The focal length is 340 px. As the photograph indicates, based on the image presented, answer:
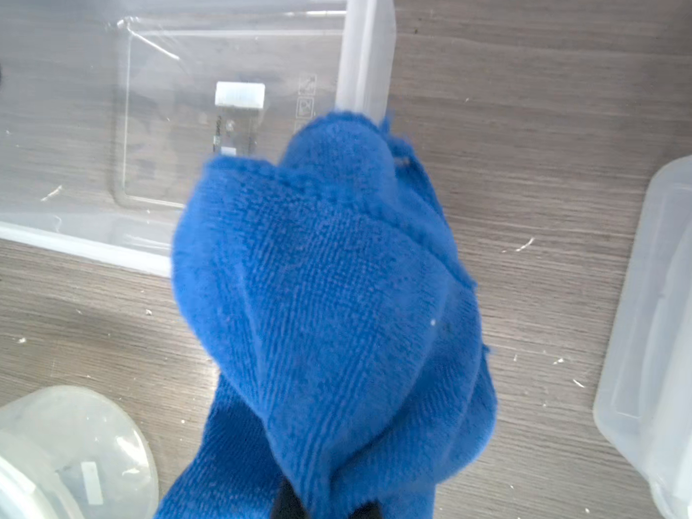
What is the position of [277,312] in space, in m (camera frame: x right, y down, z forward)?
(-0.016, 0.011, 0.075)

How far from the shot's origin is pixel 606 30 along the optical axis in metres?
0.194

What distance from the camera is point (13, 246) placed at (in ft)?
0.874

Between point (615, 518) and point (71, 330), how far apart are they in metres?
0.410

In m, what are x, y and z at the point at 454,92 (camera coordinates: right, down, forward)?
(0.067, -0.096, 0.209)

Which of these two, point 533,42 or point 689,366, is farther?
point 533,42

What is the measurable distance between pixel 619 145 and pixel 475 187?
0.082 m

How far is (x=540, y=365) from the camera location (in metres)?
0.216

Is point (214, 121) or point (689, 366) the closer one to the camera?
point (689, 366)

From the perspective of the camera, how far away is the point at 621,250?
0.667ft

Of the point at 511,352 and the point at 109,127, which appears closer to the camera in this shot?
the point at 511,352

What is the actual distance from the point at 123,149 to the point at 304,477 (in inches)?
10.37

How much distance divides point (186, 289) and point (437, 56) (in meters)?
0.201

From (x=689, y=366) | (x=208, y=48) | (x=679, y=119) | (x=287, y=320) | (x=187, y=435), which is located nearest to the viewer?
(x=287, y=320)

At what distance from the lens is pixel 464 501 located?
23.2cm

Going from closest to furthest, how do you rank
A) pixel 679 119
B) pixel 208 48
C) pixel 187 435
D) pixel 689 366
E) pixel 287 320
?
pixel 287 320
pixel 689 366
pixel 679 119
pixel 208 48
pixel 187 435

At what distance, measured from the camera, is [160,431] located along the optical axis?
262 millimetres

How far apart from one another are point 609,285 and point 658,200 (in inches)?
2.03

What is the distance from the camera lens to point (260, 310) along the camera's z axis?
0.246ft

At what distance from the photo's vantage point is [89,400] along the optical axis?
10.51 inches

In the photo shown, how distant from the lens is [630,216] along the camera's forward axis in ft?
0.659

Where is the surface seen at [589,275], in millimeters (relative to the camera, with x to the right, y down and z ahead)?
(148, 9, 207)

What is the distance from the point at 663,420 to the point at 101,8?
0.415 m
